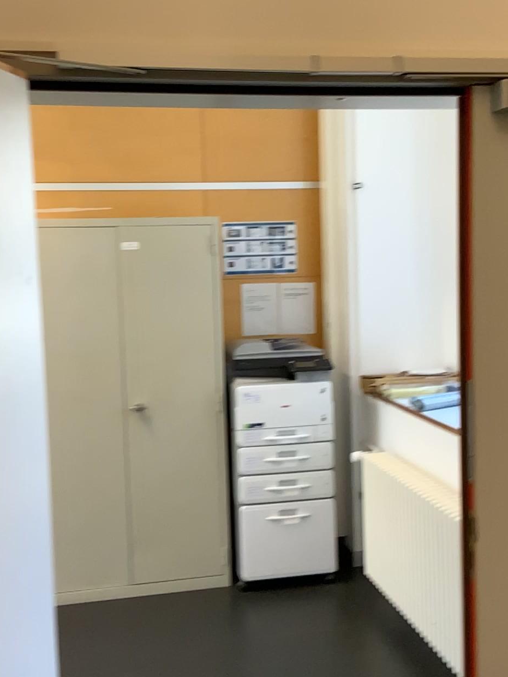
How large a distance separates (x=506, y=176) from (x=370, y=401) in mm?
2670

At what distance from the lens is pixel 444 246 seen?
15.2ft

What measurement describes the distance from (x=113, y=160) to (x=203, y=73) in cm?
309

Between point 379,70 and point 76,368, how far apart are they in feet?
9.32

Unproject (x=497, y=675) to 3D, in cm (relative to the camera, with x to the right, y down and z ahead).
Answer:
(55, 77, 198)

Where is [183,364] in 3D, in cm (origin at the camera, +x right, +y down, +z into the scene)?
(-36, 13, 439)

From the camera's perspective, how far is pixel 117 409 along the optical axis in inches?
171

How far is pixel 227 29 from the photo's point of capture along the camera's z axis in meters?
1.75

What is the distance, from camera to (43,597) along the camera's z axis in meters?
1.57

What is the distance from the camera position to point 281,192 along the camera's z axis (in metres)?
4.92

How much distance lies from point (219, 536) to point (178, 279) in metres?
1.34

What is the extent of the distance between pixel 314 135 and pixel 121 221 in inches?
49.1

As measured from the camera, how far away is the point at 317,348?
497 centimetres

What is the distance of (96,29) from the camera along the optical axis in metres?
1.71

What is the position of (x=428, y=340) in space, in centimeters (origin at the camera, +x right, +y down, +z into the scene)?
(93, 1, 466)

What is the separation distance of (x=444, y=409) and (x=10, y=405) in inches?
106

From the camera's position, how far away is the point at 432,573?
3.50m

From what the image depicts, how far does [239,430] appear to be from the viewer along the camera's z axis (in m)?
4.33
